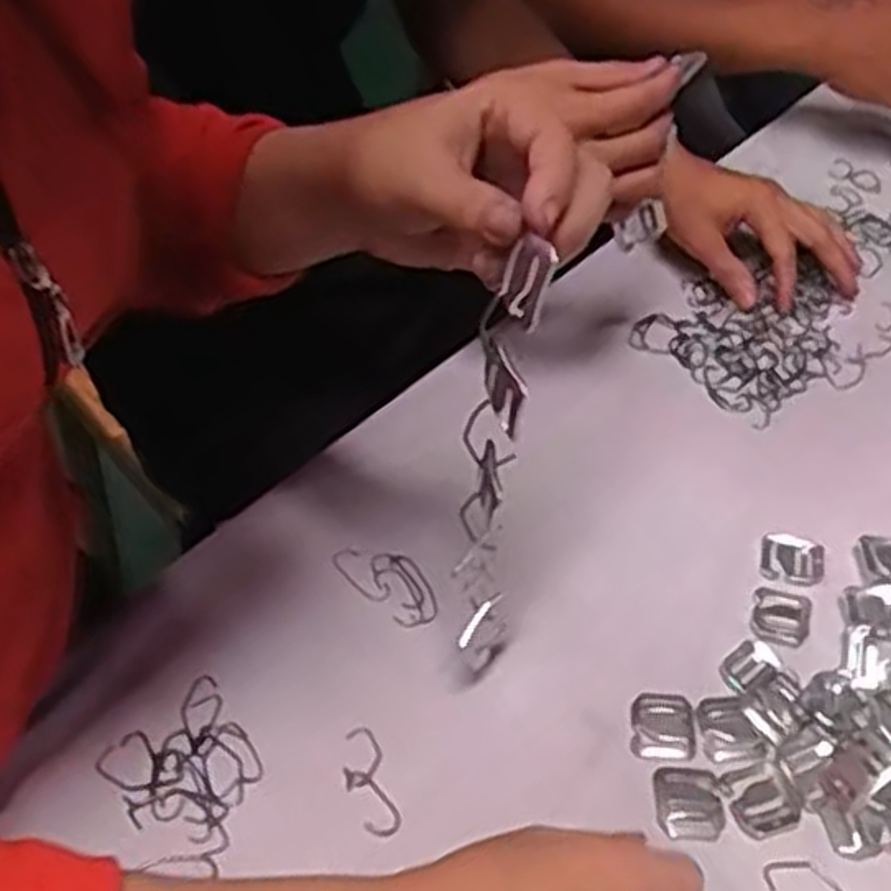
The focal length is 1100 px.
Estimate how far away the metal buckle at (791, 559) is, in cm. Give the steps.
Edge pixels: (758, 559), (825, 559)
Actual size ≈ 3.7 cm
Apparent size = 825 - 758 = 67 px
Distance = focal length × actual size / apparent size = 1100 × 3.7 / 67 = 60.7 cm
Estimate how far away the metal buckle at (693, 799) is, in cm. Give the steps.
Edge pixels: (689, 768), (689, 841)
Actual size ≈ 3.4 cm
Apparent size = 841 - 768 = 73 px
Distance = focal length × actual size / apparent size = 1100 × 3.4 / 73 = 51.2 cm
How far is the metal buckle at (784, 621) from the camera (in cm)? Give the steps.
Edge pixels: (750, 611), (810, 623)
Actual size ≈ 3.3 cm
Apparent size = √((810 - 750)² + (623 - 611)²) = 61 px
Distance = focal length × actual size / apparent size = 1100 × 3.3 / 61 = 59.5 cm
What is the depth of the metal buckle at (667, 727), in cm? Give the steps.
Edge pixels: (662, 693), (662, 761)
Actual size ≈ 3.3 cm
Apparent size = 761 - 693 = 68 px
Distance = focal length × actual size / apparent size = 1100 × 3.3 / 68 = 53.4 cm
